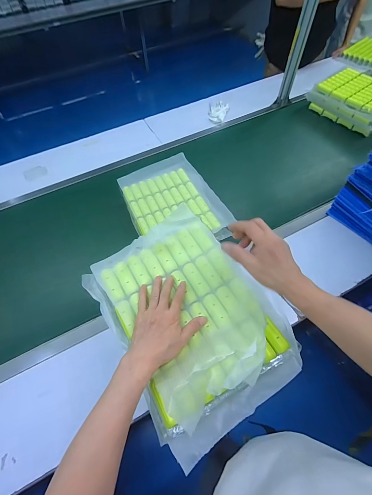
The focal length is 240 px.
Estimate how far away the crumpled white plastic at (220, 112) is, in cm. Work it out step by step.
Edge pixels: (219, 101), (219, 124)
Real span ≈ 12.1 cm
Span in pixels = 124 - 101 = 23 px
Depth = focal length × real span / span in pixels = 240 × 12.1 / 23 = 126.3 cm
